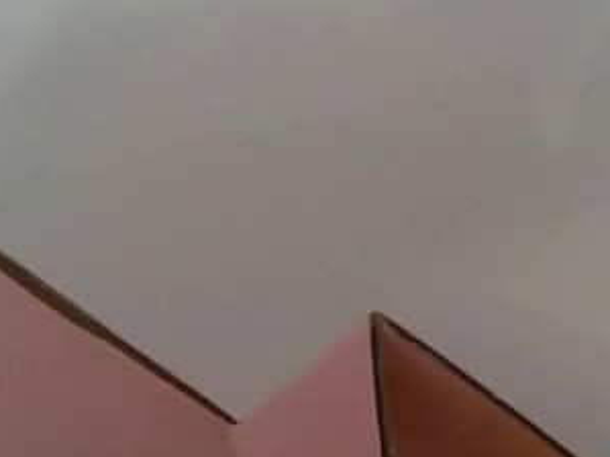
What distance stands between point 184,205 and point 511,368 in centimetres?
11.1

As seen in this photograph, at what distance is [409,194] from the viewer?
0.818 feet

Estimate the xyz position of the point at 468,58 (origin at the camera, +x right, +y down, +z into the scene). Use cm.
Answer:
(5.4, -5.6, 26.2)

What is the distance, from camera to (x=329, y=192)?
0.25 meters

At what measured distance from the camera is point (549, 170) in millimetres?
252

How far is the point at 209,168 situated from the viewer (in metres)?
0.25

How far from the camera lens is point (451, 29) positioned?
0.869ft

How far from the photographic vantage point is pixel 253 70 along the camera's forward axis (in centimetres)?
26.1

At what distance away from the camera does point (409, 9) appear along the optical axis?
0.27 meters

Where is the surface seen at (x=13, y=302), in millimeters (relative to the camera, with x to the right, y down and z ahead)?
(-83, 21, 237)

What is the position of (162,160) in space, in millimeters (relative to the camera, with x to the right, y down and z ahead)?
(-44, -21, 252)

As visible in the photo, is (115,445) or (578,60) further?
(578,60)

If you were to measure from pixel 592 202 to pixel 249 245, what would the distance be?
0.358 feet

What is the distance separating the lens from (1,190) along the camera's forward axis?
9.83 inches

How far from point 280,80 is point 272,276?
6.4 cm

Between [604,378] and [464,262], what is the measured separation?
5.5 cm

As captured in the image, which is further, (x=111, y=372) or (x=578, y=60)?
(x=578, y=60)

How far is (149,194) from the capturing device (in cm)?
25.0

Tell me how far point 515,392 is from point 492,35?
4.63 inches

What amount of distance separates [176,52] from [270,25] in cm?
3.2
